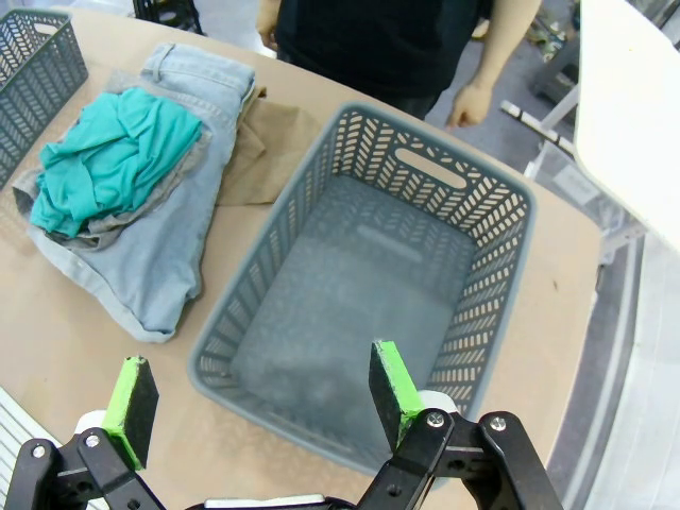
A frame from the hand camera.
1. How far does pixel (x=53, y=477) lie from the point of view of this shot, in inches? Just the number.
2.7
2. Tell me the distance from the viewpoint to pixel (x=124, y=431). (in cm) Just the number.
9.1
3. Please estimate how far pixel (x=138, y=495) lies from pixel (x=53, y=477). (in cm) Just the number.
3.1
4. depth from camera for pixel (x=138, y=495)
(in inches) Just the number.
2.6
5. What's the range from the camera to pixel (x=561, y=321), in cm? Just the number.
40.5
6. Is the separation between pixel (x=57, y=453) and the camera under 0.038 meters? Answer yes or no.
no
